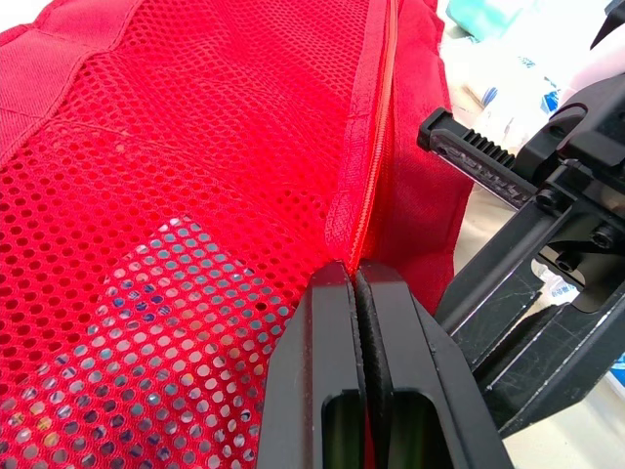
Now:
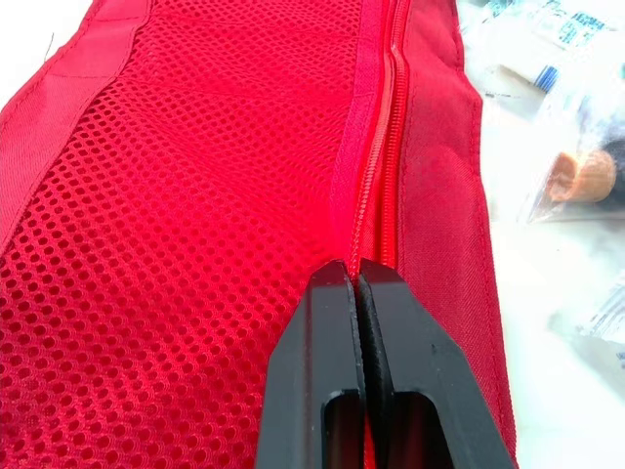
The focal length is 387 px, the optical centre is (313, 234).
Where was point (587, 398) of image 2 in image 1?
hidden
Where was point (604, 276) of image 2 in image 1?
hidden
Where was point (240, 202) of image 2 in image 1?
[242, 108]
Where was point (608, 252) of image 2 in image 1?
hidden
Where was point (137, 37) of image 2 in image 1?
out of view
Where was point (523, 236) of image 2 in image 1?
hidden
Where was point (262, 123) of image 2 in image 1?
[271, 61]
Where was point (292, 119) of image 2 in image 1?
[297, 66]
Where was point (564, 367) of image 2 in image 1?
hidden
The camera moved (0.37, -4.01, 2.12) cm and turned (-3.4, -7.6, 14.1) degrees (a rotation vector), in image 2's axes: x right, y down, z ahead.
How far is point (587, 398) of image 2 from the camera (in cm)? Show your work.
In image 1: hidden, so can't triangulate
Depth ≈ 12.6 cm
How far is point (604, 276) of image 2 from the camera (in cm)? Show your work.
In image 1: hidden, so can't triangulate
Depth ≈ 14.7 cm
